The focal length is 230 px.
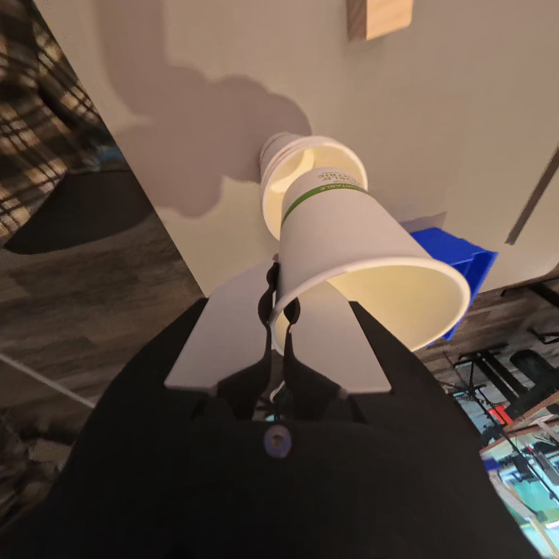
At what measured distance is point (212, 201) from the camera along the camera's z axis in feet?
0.99

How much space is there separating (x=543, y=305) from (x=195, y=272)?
10.512ft

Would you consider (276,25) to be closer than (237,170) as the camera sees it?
Yes

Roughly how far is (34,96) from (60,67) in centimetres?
5.5

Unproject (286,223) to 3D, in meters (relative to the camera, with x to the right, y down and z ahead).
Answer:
(0.004, -0.033, 0.139)

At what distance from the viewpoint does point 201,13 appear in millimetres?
200

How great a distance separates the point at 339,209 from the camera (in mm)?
115

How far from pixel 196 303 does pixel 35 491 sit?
0.36 m

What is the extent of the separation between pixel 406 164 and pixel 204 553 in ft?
1.29

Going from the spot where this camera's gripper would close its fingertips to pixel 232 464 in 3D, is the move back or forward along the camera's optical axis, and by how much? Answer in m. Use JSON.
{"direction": "back", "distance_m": 0.098}

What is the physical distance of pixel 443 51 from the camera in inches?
9.78

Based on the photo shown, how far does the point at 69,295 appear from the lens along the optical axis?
1188 mm

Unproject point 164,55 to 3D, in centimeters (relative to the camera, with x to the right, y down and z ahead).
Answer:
(-10.4, -20.3, 21.2)

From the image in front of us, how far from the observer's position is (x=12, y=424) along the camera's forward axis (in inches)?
70.93

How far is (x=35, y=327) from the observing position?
1279mm

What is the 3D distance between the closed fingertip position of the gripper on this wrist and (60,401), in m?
2.48

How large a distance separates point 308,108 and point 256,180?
0.316 ft

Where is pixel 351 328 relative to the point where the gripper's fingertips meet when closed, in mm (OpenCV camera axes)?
(25, 26, -61)

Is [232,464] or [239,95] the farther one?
[239,95]

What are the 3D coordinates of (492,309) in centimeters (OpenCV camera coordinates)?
(189.3, 26.3, 208.4)

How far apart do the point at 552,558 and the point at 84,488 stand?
7531 mm

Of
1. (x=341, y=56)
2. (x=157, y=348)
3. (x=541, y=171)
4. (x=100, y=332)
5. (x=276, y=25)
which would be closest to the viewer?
(x=157, y=348)

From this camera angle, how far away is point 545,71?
10.96 inches

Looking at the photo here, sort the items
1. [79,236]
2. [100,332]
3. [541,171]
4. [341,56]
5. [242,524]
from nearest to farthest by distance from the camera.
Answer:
[242,524] → [341,56] → [79,236] → [541,171] → [100,332]

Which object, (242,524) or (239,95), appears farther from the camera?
(239,95)

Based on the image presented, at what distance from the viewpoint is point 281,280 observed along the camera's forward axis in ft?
0.36

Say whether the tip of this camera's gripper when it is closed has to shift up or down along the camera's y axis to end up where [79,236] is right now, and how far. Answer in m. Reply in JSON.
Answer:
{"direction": "up", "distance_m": 0.054}
